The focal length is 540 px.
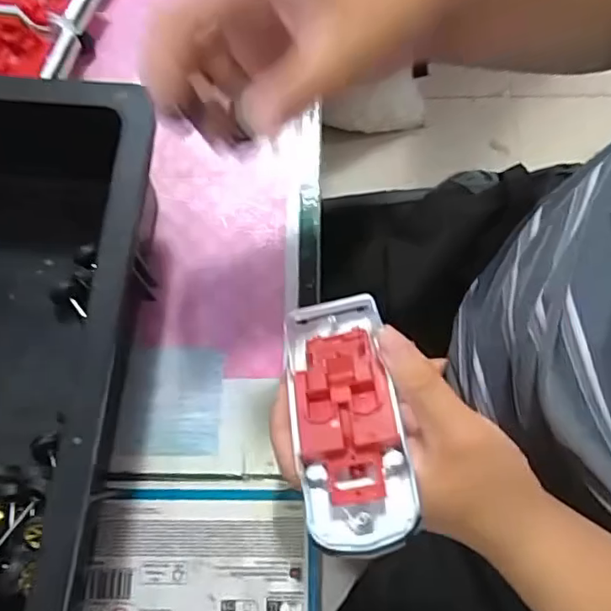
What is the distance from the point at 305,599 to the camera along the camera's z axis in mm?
323

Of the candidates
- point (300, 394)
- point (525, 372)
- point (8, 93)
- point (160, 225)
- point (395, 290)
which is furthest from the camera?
point (395, 290)

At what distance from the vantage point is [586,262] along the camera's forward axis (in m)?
0.306

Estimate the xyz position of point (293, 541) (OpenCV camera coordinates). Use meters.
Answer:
(-0.007, 0.144, 0.331)

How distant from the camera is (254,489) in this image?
339 millimetres

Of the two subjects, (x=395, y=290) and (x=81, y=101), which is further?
(x=395, y=290)

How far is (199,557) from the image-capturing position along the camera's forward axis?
329mm

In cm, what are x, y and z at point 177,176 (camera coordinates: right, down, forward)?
(-9.2, -9.4, 39.3)

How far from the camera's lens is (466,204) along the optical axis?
1.675 feet

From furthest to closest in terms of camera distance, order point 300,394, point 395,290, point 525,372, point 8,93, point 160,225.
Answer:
point 395,290, point 160,225, point 525,372, point 8,93, point 300,394

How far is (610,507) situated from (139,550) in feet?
0.903

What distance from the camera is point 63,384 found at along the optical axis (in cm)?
35.4

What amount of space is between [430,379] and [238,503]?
155 mm

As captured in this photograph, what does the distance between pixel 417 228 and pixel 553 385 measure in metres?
0.242

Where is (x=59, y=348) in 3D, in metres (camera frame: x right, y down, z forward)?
(-0.164, 0.028, 0.362)

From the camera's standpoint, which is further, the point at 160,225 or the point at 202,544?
the point at 160,225

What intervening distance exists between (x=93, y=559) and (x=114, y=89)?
277 mm

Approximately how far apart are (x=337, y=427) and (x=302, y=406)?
0.022 m

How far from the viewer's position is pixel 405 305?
1.611 ft

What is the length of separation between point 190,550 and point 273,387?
0.363 feet

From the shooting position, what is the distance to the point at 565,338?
313mm

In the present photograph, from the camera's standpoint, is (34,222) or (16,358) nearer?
(16,358)

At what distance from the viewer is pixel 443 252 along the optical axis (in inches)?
19.47
